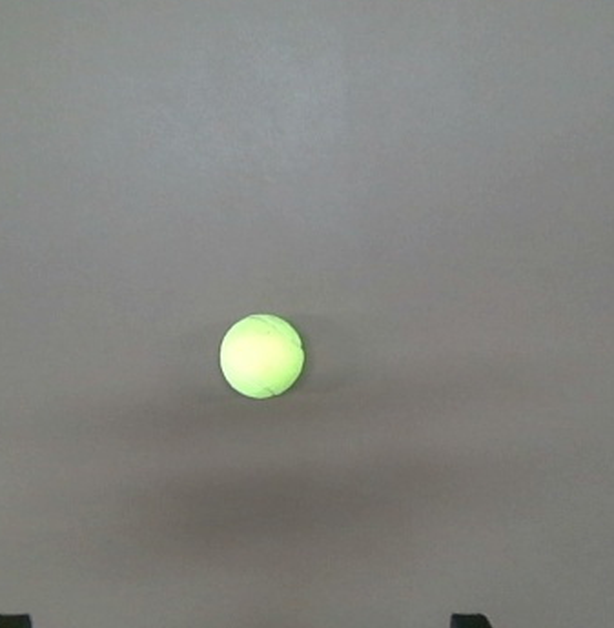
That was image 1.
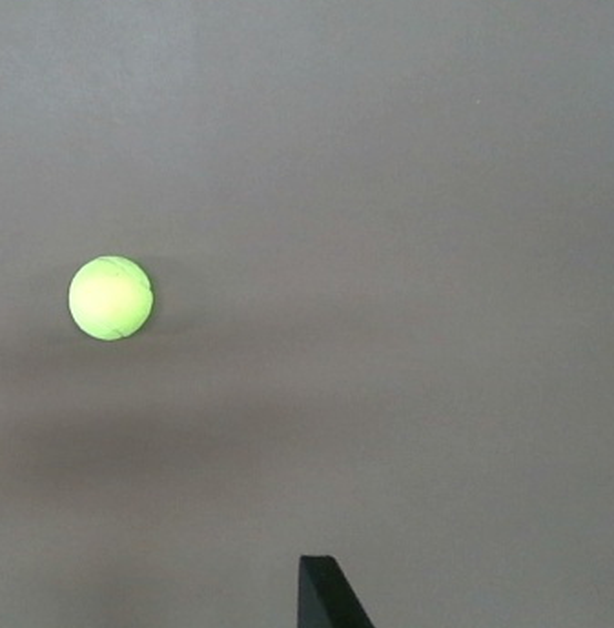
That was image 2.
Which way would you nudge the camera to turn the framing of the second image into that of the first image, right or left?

left

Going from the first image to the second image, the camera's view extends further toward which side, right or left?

right

